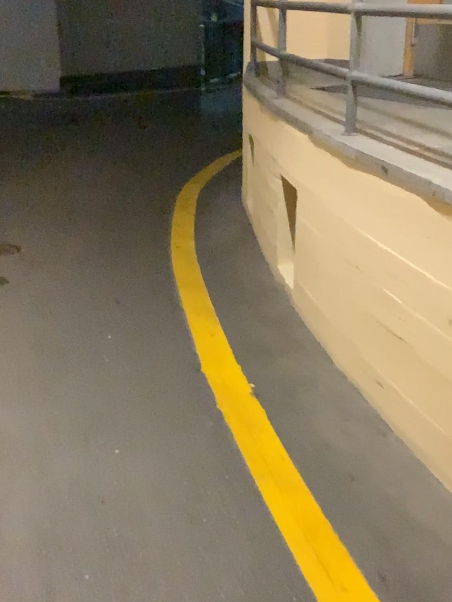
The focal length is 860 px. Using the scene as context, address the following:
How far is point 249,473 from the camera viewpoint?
110 inches

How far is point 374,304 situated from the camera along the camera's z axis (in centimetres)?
315

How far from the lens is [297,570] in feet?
7.61

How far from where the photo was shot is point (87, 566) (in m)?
2.34

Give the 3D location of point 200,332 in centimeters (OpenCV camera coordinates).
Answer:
(-11, 13, 356)

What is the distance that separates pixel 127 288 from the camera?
14.8ft

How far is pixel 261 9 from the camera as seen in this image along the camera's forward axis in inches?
185

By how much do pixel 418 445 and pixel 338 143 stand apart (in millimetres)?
1265

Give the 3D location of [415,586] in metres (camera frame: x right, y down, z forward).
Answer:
(0.50, 0.75, 2.24)

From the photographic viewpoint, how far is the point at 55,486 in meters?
2.73

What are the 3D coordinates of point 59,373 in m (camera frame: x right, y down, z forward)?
(-0.69, 0.30, 3.53)

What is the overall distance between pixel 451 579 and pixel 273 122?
2.87m

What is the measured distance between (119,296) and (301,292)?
96 cm

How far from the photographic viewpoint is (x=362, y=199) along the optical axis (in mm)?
3218

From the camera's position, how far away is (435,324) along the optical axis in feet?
8.84
